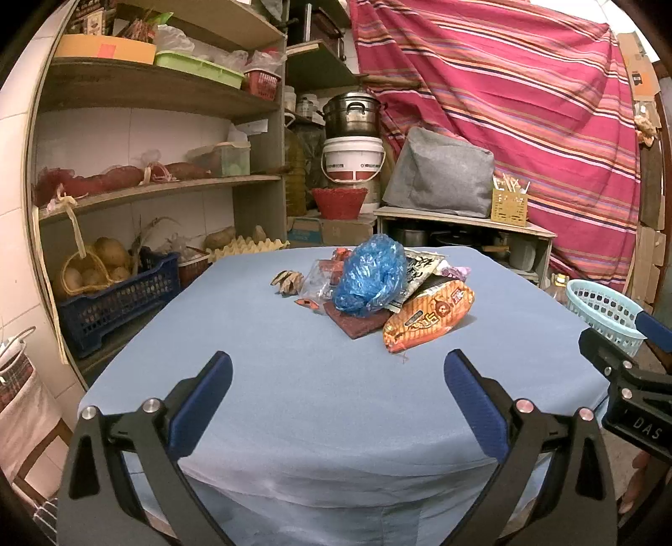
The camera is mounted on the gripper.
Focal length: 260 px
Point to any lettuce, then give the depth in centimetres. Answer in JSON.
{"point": null, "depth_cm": null}
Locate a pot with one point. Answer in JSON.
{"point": [352, 109]}
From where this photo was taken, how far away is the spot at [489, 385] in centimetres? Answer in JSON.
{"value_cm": 7.6}
